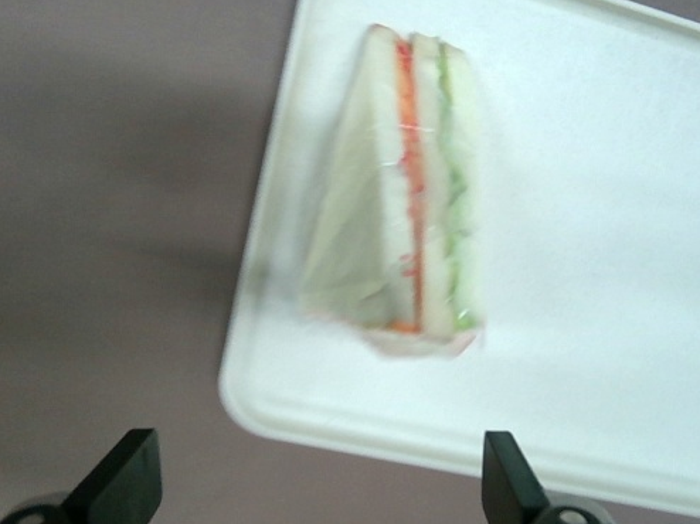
Need the left-right offset of the tray at (648, 240) wrt the fingertips. (in inches)
=> About 6.6 inches to the right.
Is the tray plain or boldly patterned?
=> The tray looks plain, with no bold pattern.
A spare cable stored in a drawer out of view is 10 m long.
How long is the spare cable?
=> The spare cable is 10 m long.
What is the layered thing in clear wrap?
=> It is a wrapped sandwich.
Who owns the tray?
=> Can't tell from the photo.
Camera distance of the tray at (648, 240)? (in inches)
=> Maybe 11.9 inches.
